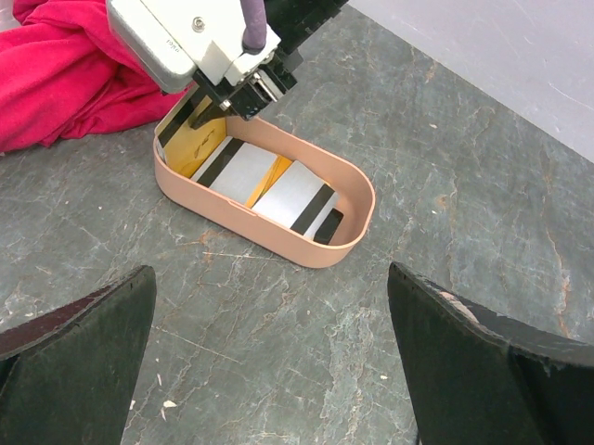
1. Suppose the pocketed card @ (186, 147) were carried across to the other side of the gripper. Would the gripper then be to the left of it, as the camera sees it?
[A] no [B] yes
[B]
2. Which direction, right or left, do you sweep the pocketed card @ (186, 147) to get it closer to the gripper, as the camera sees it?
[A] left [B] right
[B]
